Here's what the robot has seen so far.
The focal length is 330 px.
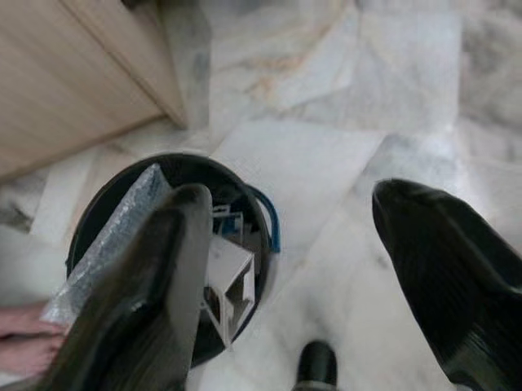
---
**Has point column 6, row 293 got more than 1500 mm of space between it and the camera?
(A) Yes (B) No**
B

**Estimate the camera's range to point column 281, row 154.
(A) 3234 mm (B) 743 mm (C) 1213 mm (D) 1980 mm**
B

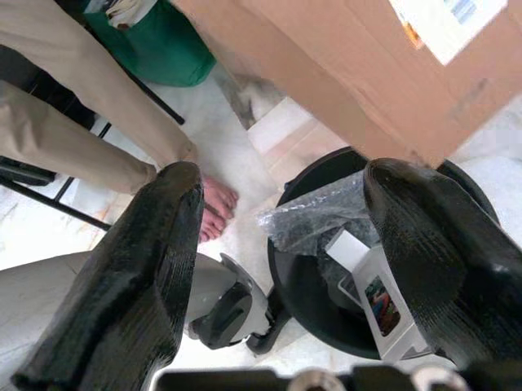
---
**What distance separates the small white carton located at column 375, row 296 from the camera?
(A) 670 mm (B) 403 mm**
B

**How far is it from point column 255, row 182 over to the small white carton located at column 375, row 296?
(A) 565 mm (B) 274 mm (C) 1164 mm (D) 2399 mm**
A

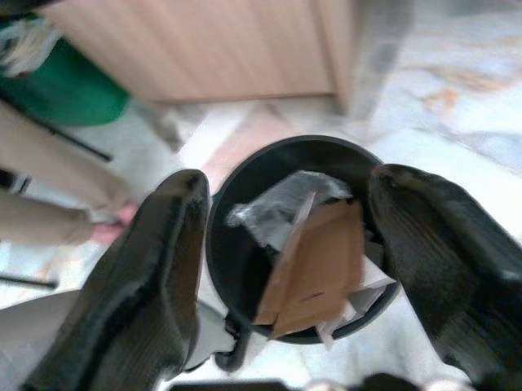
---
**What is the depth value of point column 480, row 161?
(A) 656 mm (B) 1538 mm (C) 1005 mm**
A

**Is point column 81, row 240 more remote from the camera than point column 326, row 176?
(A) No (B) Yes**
B

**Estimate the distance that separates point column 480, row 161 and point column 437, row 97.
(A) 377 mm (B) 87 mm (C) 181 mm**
C

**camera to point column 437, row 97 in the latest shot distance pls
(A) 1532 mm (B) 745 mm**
B

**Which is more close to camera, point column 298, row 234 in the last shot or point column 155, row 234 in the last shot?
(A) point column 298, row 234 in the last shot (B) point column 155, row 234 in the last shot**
B

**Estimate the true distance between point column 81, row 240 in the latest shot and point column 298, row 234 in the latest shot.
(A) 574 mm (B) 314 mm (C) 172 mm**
A

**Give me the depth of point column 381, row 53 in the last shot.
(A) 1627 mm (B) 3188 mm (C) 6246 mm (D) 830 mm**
D

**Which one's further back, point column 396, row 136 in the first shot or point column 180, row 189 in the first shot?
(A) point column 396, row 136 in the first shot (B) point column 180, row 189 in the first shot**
A

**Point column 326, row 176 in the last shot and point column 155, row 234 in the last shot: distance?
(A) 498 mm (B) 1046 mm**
A

